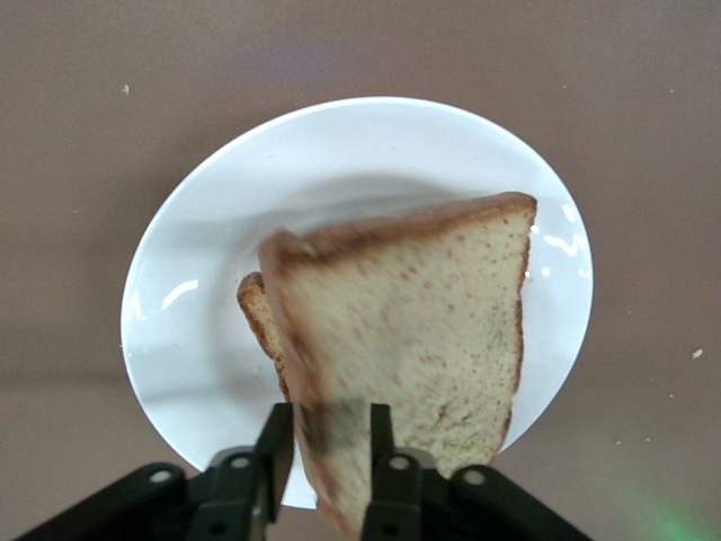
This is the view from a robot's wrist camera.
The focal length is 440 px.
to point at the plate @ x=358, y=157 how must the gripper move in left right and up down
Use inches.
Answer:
0.4 inches to the right, then 4.1 inches up
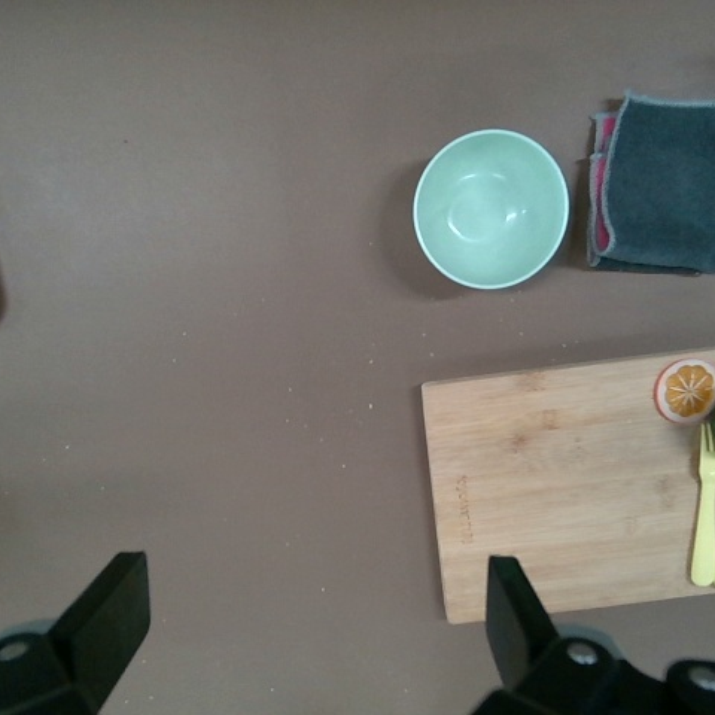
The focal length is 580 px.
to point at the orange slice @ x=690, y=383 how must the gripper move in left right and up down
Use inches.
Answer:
11.8 inches to the right, then 0.0 inches up
